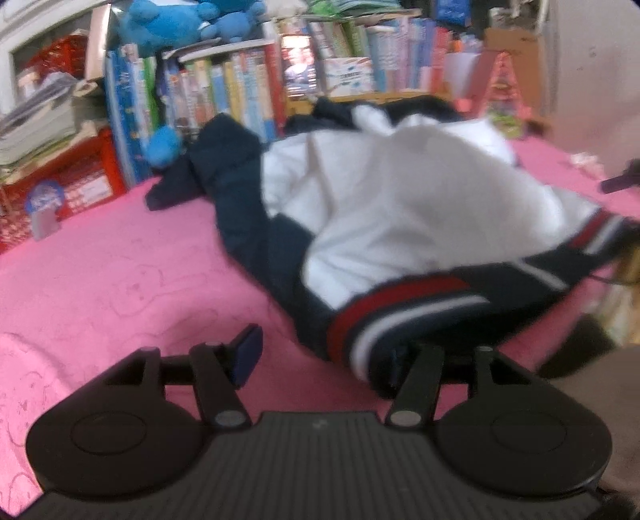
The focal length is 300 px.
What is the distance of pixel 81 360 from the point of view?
0.554 feet

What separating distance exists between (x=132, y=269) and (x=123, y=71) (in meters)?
0.391

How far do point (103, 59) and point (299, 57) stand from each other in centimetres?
41.1

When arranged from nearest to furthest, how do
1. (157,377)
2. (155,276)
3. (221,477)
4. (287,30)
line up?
(221,477) < (157,377) < (155,276) < (287,30)

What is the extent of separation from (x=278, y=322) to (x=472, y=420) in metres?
0.159

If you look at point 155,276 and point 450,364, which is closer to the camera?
point 450,364

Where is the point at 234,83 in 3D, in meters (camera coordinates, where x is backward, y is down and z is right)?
(-0.519, -0.358, -0.172)

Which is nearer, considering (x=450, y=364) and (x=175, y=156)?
(x=450, y=364)

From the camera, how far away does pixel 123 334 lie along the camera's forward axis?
0.193 meters

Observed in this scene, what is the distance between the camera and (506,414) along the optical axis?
0.052 metres

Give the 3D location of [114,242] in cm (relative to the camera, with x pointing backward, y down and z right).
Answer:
(-31.9, -2.1, -26.3)

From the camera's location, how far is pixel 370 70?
1.905 ft

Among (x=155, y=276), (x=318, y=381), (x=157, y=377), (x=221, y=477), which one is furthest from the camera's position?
(x=155, y=276)

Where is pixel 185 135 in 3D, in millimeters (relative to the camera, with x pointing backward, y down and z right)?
(-509, -241, -260)

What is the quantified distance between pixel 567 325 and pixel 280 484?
23.4cm

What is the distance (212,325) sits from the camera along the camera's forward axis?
0.657ft

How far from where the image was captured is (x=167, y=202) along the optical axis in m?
0.374

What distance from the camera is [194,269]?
0.255 meters

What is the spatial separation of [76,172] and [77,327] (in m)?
0.370

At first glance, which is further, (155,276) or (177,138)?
(177,138)

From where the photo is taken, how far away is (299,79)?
567mm

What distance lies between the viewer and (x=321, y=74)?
1.864 feet

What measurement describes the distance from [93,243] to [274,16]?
0.579m
